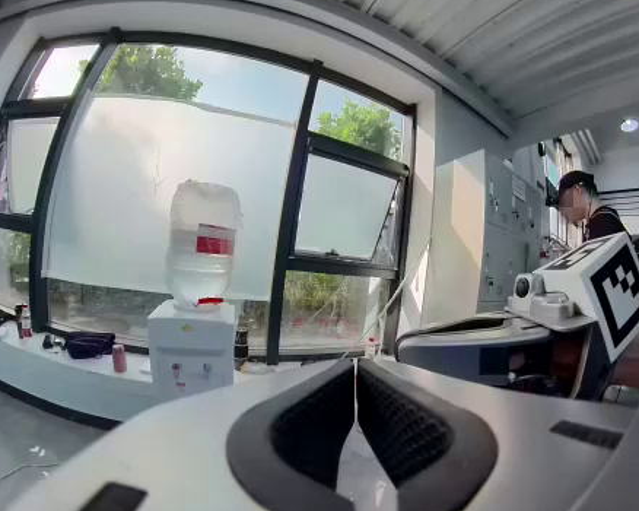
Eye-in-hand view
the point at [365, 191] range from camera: 1.64 meters
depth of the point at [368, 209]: 1.65 meters
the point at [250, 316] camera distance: 1.45 meters
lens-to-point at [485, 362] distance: 0.11 meters
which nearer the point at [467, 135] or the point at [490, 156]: the point at [490, 156]
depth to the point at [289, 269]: 1.44 meters
